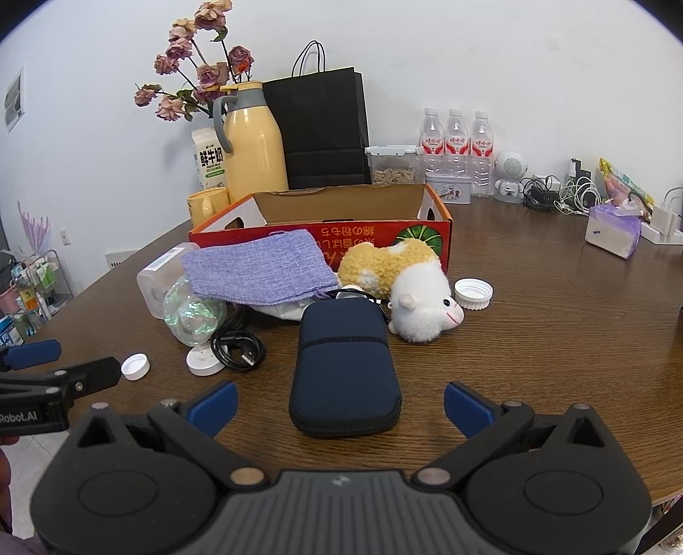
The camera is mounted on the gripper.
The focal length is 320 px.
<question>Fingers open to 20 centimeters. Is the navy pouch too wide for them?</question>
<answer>No</answer>
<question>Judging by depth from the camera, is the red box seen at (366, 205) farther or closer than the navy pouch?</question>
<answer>Farther</answer>
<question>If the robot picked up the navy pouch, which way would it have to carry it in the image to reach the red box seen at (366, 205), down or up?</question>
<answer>Up</answer>
